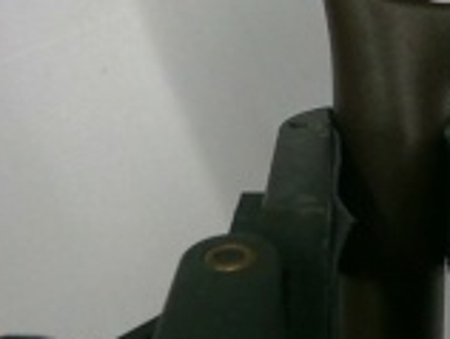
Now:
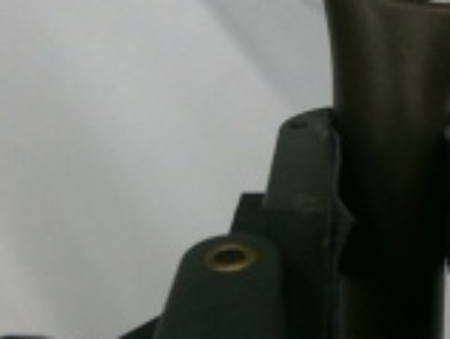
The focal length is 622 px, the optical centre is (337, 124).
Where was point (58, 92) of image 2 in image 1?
out of view
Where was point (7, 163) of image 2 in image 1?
out of view
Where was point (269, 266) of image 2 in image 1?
on the gripper
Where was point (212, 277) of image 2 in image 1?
on the gripper
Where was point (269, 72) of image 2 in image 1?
out of view
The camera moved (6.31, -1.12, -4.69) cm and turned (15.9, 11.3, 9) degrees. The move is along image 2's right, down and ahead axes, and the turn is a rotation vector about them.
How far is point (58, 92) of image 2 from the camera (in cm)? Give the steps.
Same point in image 1: out of view, so can't triangulate
Depth by eye ≈ 23.8 cm
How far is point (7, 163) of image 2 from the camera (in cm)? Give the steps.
Same point in image 1: out of view, so can't triangulate
Depth by eye ≈ 22.1 cm
